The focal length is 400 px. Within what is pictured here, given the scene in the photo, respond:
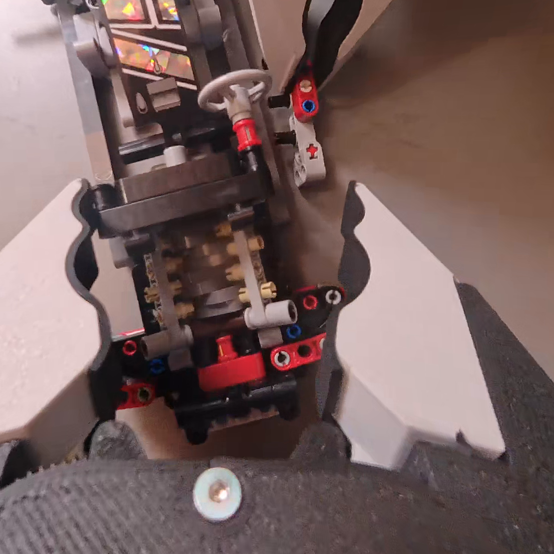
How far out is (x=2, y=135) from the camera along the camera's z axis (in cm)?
15.3

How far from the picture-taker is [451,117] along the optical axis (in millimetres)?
176

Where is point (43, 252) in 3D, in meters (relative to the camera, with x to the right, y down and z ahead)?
(-0.056, -0.006, 0.089)

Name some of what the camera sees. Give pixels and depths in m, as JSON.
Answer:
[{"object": "lego car chassis", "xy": [140, 29], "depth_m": 0.110}, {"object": "beam", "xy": [307, 148], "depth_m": 0.155}]

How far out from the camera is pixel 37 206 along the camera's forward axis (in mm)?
157

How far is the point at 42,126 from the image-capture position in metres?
0.155

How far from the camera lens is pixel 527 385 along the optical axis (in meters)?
0.078

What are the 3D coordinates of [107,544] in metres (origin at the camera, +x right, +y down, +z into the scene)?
(-0.020, 0.030, 0.048)

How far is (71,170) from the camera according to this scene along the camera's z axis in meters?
0.158

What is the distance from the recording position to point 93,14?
5.29 inches

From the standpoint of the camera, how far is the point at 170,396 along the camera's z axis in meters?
0.148
